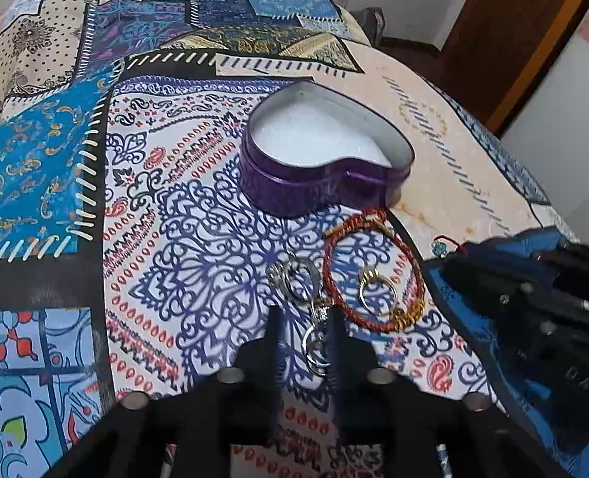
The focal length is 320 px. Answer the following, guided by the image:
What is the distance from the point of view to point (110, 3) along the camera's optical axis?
1.225 feet

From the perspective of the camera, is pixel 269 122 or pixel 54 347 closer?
pixel 54 347

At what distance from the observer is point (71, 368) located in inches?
4.20

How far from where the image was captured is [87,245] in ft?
0.46

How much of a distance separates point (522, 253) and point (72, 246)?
0.28 meters

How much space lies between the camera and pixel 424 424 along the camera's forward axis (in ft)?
0.19

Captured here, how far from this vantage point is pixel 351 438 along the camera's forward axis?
66 mm

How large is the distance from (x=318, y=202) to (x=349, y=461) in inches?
5.11

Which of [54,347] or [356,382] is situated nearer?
[356,382]

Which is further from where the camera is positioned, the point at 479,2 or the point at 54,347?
the point at 479,2

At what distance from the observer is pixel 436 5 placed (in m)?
1.50

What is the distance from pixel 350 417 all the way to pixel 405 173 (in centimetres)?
14.0

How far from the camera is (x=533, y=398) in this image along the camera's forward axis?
0.336ft

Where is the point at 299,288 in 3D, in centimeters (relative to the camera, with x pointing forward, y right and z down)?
(14.9, 0.2, 2.4)

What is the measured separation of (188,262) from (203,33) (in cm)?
23.5

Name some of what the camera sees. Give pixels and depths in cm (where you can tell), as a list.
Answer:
- purple heart-shaped tin (317, 186): 15.8 cm
- gold ring (377, 288)
- silver ring chain (316, 342)
- clasp (302, 283): 15.0 cm

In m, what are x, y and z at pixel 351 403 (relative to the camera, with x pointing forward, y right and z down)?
(0.074, 0.015, 0.043)

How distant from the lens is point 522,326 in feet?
0.34
